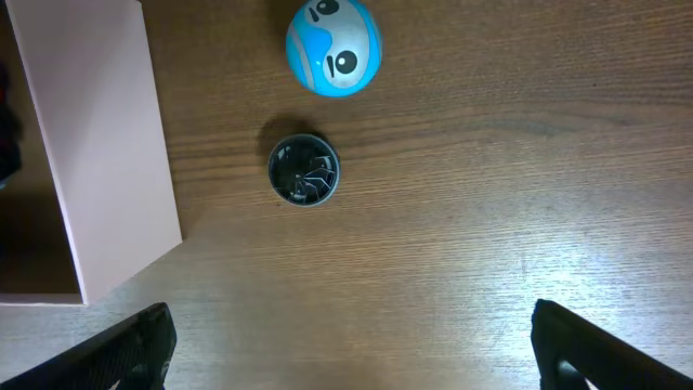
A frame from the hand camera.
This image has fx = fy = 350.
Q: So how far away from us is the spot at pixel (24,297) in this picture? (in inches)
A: 8.2 inches
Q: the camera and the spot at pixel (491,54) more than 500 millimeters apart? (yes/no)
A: no
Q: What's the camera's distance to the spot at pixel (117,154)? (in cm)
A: 22.8 centimeters
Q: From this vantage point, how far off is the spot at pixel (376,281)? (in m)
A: 0.293 meters
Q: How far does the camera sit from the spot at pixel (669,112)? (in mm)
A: 240 millimeters
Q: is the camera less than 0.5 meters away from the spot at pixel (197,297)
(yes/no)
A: yes
